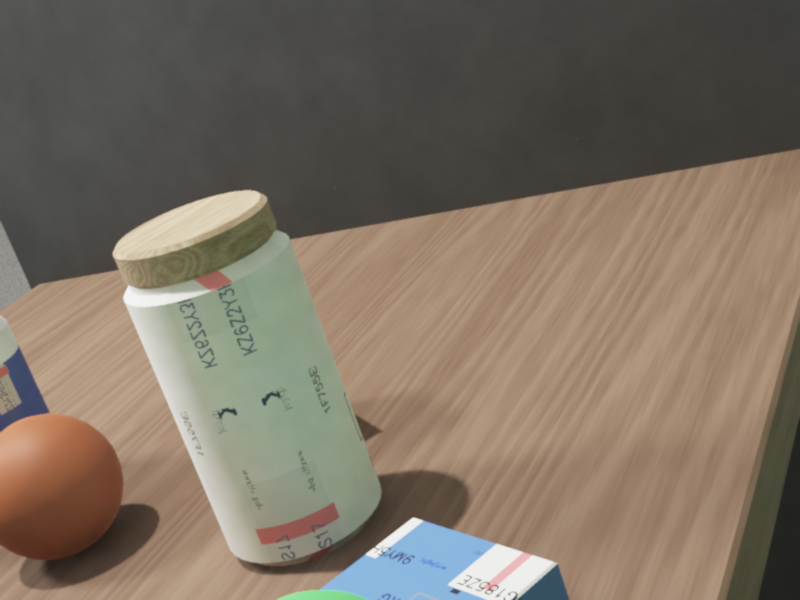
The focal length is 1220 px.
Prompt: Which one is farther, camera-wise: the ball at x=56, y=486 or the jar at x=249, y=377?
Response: ball

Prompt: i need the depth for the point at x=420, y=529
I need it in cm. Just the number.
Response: 43.1

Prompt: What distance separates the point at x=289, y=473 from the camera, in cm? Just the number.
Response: 47.5

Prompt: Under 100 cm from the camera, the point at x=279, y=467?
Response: yes

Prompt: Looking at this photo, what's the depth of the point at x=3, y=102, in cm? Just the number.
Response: 100.5

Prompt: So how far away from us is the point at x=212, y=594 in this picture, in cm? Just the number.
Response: 49.4

